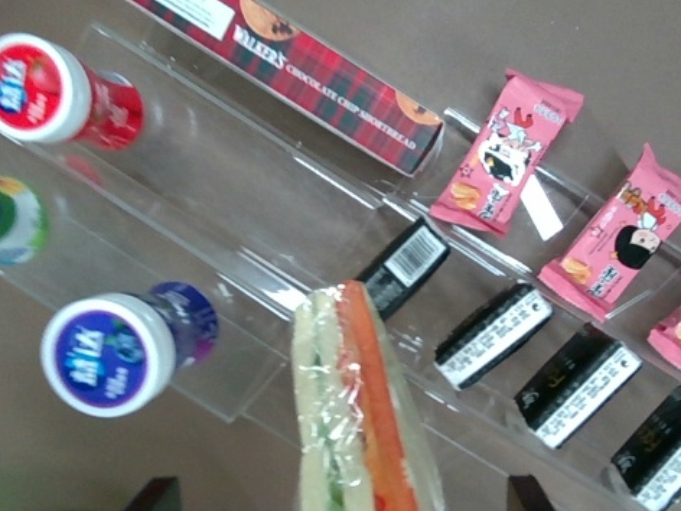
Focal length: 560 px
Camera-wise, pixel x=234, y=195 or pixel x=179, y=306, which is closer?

pixel x=179, y=306

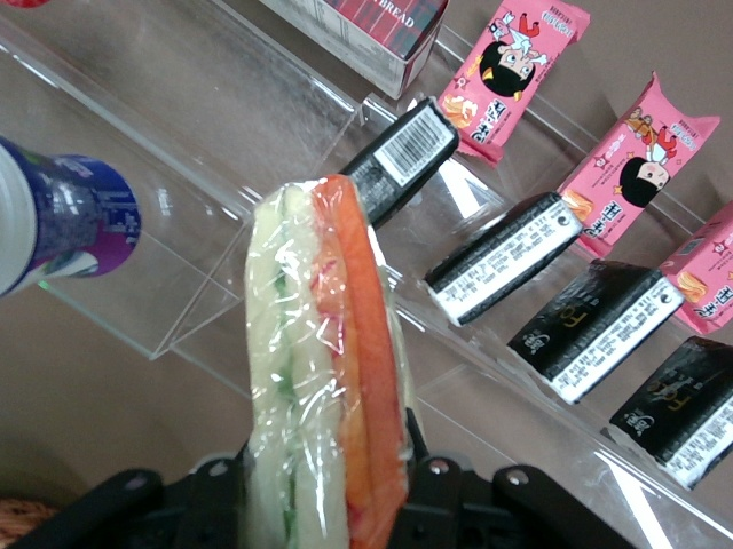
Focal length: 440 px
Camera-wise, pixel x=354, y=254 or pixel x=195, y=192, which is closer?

pixel x=354, y=254

